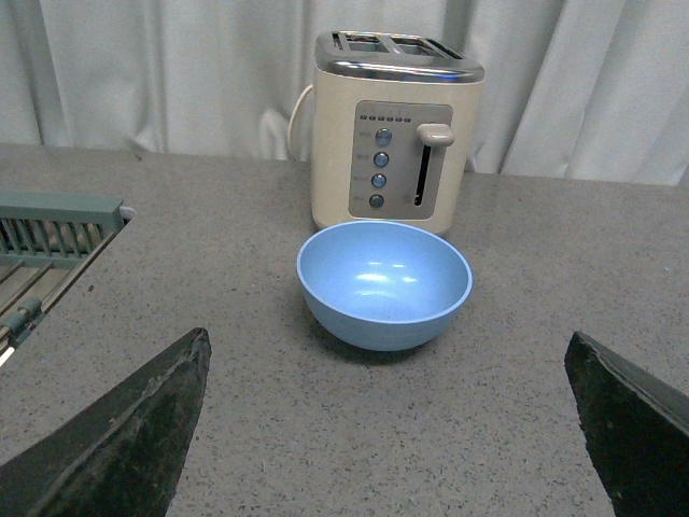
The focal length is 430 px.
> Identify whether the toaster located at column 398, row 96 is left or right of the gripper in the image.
Right
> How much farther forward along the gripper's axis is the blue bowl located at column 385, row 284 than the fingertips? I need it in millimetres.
261 millimetres
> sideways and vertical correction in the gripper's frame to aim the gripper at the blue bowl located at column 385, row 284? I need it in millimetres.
29 millimetres to the right; 151 millimetres down
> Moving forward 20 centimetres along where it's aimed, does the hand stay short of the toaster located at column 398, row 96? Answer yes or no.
Yes
